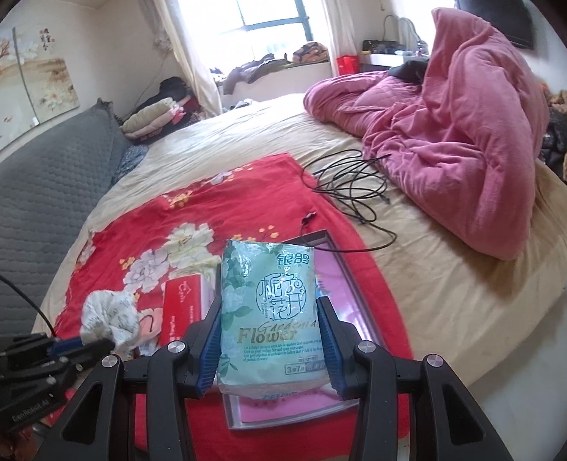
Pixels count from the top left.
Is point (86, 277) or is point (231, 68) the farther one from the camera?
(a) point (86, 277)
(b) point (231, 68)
(b) point (231, 68)

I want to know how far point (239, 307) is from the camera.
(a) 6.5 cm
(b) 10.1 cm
(b) 10.1 cm

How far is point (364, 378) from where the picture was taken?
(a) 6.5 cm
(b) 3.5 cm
(a) 6.5 cm

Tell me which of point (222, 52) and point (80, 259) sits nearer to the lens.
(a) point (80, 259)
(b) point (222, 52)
(a) point (80, 259)

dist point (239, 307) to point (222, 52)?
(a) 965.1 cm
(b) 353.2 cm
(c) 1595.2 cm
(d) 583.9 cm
(b) 353.2 cm

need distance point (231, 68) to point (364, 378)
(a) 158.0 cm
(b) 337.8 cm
(b) 337.8 cm

